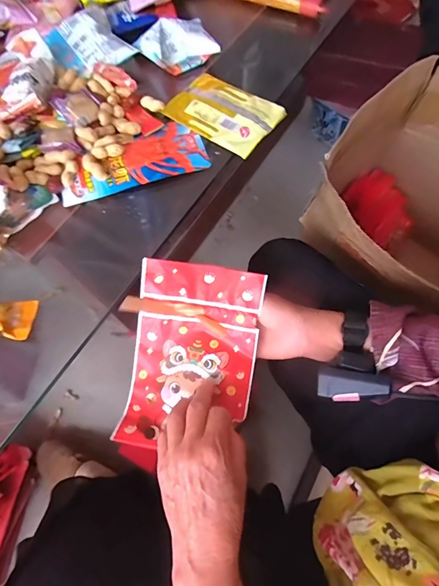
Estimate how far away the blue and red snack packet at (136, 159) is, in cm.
44.3
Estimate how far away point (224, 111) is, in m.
0.466
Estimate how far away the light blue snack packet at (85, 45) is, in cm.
49.6
